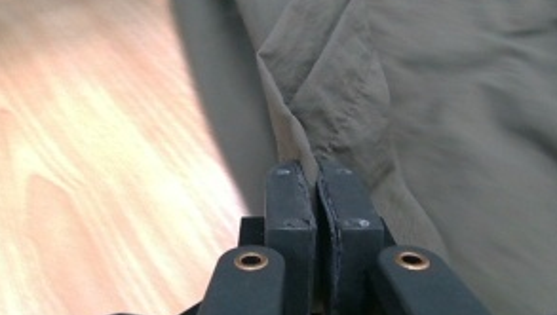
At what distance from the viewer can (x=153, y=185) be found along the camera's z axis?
0.194m

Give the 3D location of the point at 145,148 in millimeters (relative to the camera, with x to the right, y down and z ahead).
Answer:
(-67, -4, 206)

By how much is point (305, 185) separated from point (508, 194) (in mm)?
123

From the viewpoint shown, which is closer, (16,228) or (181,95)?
(16,228)

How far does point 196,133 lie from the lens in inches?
8.18

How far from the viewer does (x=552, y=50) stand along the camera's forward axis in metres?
0.221

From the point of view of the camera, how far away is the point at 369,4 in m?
0.254

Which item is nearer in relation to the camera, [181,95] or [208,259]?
[208,259]

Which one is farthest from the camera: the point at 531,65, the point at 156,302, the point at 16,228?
the point at 531,65

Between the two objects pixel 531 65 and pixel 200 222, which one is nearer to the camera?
pixel 200 222

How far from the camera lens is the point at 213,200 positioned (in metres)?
0.185

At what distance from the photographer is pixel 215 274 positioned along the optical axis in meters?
0.068

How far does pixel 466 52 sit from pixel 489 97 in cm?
3.3

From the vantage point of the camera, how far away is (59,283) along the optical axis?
169 mm

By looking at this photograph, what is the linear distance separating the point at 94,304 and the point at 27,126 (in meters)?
0.117

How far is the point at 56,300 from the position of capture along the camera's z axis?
6.50 inches

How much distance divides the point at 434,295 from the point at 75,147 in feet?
0.656

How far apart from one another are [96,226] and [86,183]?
26 millimetres

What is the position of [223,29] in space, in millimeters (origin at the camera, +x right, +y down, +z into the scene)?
(-32, -75, 244)

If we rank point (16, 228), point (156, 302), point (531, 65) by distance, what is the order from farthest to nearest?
point (531, 65), point (16, 228), point (156, 302)

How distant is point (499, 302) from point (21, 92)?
0.265 metres

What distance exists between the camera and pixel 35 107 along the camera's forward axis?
0.764 feet

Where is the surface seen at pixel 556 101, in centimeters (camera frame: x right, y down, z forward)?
(13.3, -2.7, 20.0)
